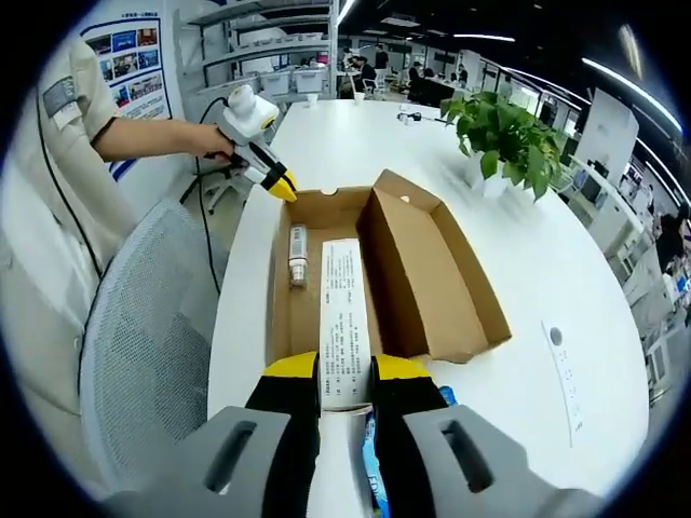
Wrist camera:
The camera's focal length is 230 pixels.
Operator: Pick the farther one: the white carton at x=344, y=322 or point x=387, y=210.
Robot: point x=387, y=210
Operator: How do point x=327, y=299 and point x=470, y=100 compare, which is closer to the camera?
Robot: point x=327, y=299
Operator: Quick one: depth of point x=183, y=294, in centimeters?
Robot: 28.3 cm
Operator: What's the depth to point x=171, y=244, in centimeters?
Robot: 27.8 cm
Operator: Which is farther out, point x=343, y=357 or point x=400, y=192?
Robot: point x=400, y=192
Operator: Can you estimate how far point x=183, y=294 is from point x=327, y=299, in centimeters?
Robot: 29.2 cm
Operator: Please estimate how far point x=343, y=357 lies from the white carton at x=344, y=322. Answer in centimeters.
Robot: 2.0 cm
